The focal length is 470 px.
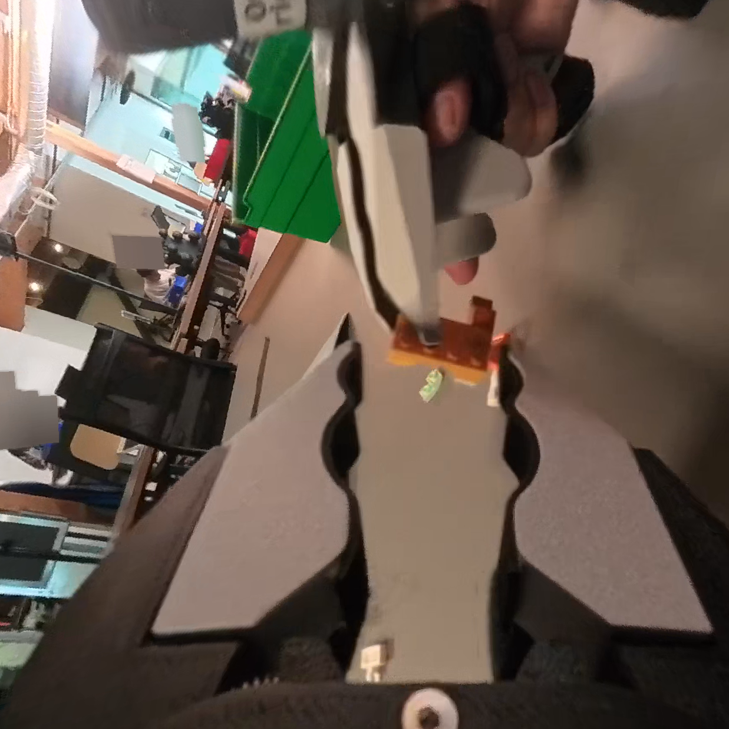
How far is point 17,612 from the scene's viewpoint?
212.21 inches

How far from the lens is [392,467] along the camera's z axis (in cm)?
26.6

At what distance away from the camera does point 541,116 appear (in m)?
0.189

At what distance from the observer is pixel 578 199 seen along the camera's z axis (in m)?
0.199

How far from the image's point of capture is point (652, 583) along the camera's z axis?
0.060m

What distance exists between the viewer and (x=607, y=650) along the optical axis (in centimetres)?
5.6

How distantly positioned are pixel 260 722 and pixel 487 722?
2.4 cm

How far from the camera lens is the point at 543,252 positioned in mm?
208

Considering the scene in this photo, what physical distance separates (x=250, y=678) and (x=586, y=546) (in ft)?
0.167

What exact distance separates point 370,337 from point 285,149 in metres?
0.211

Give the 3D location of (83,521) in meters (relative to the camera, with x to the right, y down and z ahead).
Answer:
(-2.483, 1.473, 4.685)

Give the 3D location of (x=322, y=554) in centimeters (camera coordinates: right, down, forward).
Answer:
(-0.6, 2.9, 7.2)

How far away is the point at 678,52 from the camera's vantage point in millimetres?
174

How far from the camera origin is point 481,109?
16.1cm

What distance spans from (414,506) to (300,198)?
37.2 centimetres

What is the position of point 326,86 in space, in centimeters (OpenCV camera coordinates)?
(-1.2, -11.0, 20.5)
